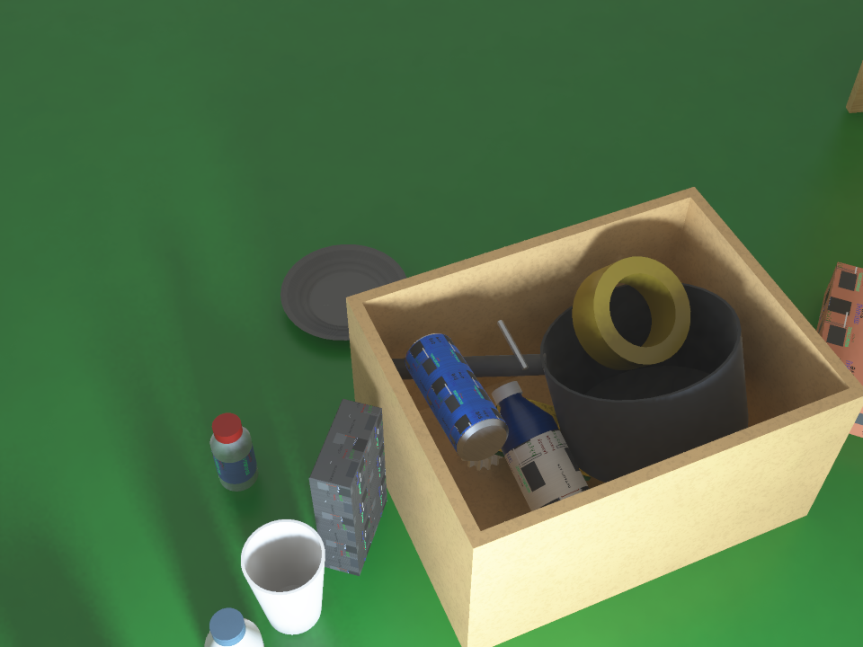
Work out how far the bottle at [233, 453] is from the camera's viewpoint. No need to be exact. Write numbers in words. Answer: one hundred fifteen centimetres
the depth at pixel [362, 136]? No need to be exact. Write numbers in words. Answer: one hundred fifty-eight centimetres
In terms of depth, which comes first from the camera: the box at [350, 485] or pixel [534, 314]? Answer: the box at [350, 485]
